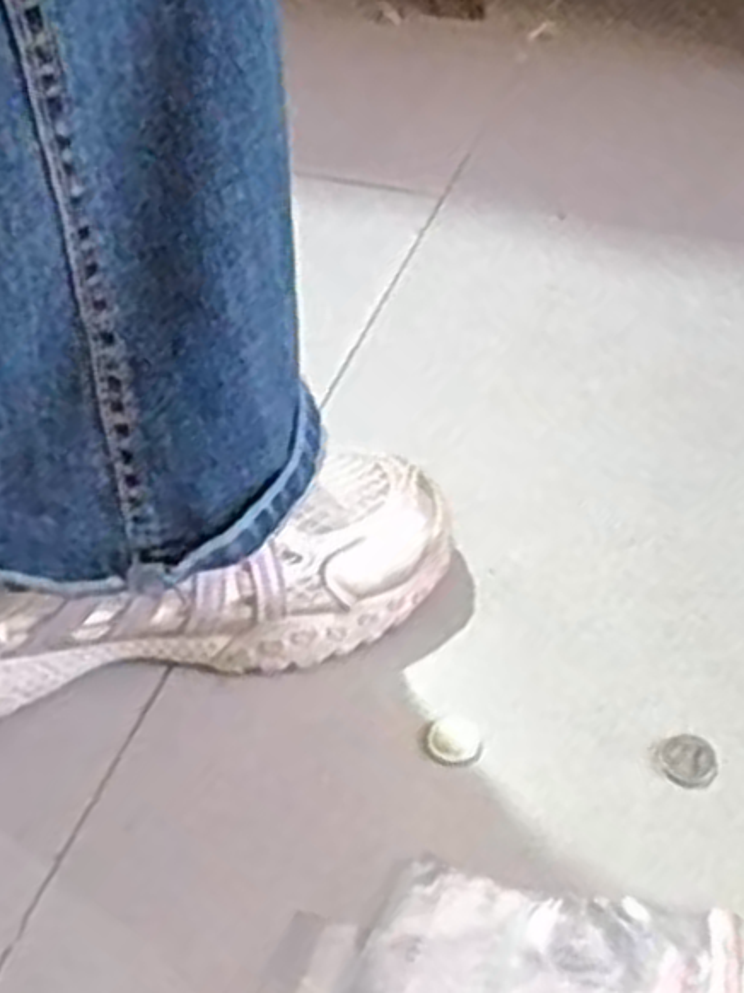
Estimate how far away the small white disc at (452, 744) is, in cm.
46.6
